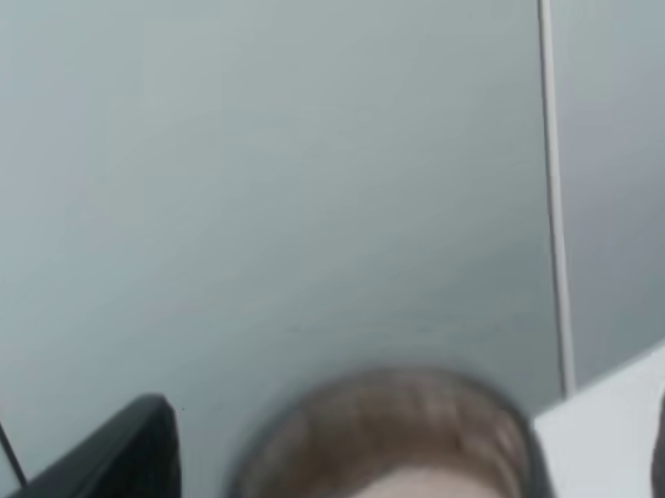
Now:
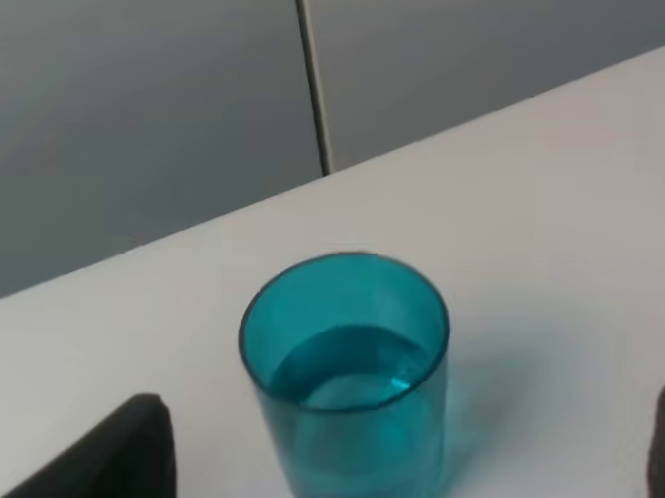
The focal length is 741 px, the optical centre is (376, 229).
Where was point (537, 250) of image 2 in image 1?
out of view
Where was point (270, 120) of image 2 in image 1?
[530, 301]
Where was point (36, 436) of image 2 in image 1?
out of view
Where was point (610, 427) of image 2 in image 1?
out of view
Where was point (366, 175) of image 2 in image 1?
out of view
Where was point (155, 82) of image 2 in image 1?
[439, 269]
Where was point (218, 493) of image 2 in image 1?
out of view
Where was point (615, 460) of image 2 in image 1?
out of view
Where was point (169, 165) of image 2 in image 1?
[440, 354]
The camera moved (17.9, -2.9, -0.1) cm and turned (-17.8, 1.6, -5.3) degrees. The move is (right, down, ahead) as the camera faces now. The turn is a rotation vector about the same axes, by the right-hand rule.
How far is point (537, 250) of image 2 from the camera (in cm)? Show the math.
Same point in image 1: out of view, so can't triangulate
Estimated depth ≈ 40.1 cm
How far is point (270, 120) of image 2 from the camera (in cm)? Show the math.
Same point in image 1: (530, 301)
Lens distortion: small
Without the rotation = (530, 301) rotated by (17.8, -1.6, 5.3) degrees = (514, 82)
Shift in x = 514 - 270 = 244 px
Pixels from centre = 514 - 376 = 138 px
Depth = (focal length × move right - pixels from centre × move ahead) / shift = (741 × 17.9 - 138 × (-0.1)) / 244 = (13263.9 - (-13.8)) / 244 = 13277.7 / 244 = 54.4 cm
